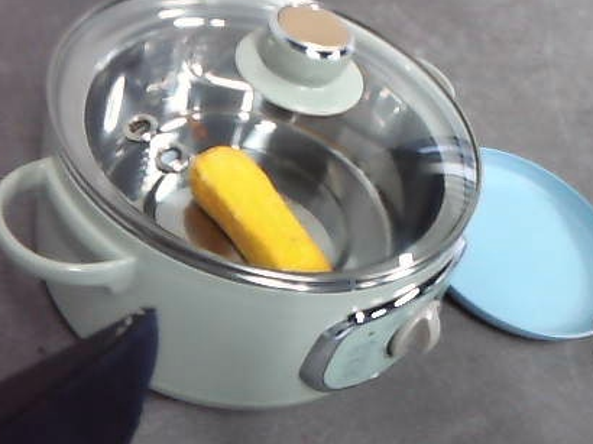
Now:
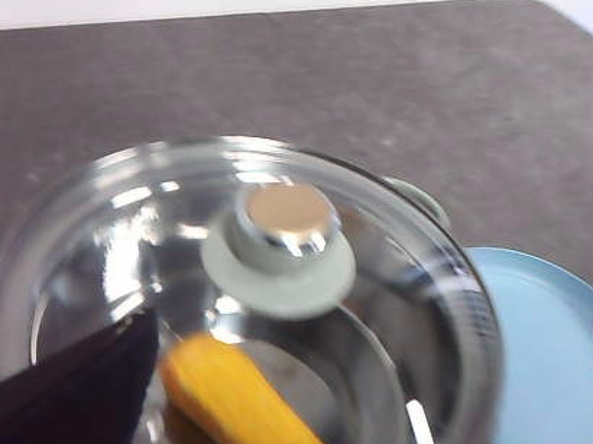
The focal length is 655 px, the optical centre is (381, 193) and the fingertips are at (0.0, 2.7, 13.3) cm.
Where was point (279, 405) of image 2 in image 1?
[283, 208]
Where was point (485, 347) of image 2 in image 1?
[465, 186]
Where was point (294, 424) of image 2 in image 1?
[293, 222]
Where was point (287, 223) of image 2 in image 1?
[310, 36]
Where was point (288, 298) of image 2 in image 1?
[302, 100]
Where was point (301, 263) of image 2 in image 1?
[316, 69]
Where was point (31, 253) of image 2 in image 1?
[96, 43]
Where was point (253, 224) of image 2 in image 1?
[281, 29]
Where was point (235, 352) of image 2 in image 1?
[252, 163]
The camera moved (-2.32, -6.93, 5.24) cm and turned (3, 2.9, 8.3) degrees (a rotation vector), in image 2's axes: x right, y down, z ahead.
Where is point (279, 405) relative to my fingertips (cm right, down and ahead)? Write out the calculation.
Match in image 1: (283, 208)
Lens distortion: small
Corrected for the turn = (283, 208) rotated by (-3, -2.9, -8.3) degrees = (254, 259)
Disparity in y = 259 - 405 = -146 px
Pixels from centre = 259 - 193 = 66 px
Depth = (focal length · move down - pixels from centre · move ahead) / disparity = (655 · (-6.93) - 66 · 5.24) / (-146) = (-4539.15 - 345.84) / (-146) = -4884.99 / (-146) = 33.5 cm
Right of the camera = (x - centre x) · depth / focal length = (279 - 381) · 33.5 / 655 = -5.2 cm
Down from the camera = (y - centre y) · depth / focal length = (405 - 193) · 33.5 / 655 = 10.8 cm
From the fingertips = (right, down, depth) - fingertips = (-5.2, 10.8, 33.5) - (0.0, 2.7, 13.3) = (-5.2, 8.1, 20.2) cm
Would the fingertips close on that exact spot? no
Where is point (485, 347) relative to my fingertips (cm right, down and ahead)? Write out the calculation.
Match in image 1: (465, 186)
Lens distortion: small
Corrected for the turn = (465, 186) rotated by (-3, -2.9, -8.3) degrees = (432, 211)
Disparity in y = 211 - 347 = -136 px
Pixels from centre = 211 - 193 = 18 px
Depth = (focal length · move down - pixels from centre · move ahead) / disparity = (655 · (-6.93) - 18 · 5.24) / (-136) = (-4539.15 - 94.32) / (-136) = -4633.47 / (-136) = 34.1 cm
Right of the camera = (x - centre x) · depth / focal length = (485 - 381) · 34.1 / 655 = 5.4 cm
Down from the camera = (y - centre y) · depth / focal length = (347 - 193) · 34.1 / 655 = 8.0 cm
From the fingertips = (right, down, depth) - fingertips = (5.4, 8.0, 34.1) - (0.0, 2.7, 13.3) = (5.4, 5.3, 20.8) cm
Would the fingertips close on that exact spot? no
